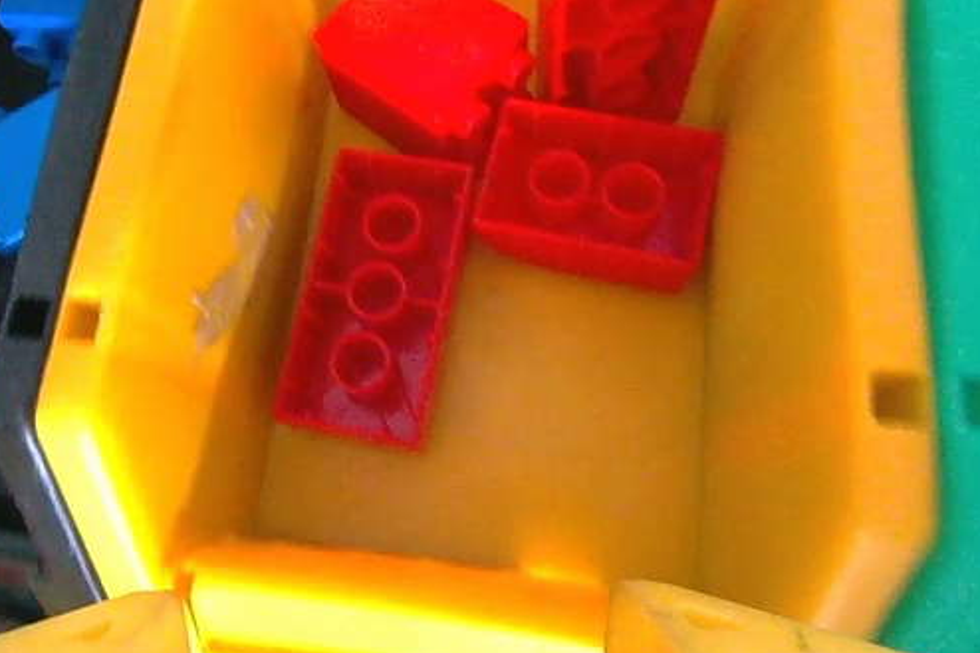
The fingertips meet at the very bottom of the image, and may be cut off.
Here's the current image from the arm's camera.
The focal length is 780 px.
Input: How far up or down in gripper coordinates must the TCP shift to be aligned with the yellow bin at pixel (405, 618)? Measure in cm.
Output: The gripper's vertical error to the yellow bin at pixel (405, 618), expressed in its own frame, is 2.9 cm down.
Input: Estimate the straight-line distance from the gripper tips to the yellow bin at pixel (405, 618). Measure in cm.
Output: About 4.1 cm from the yellow bin at pixel (405, 618).
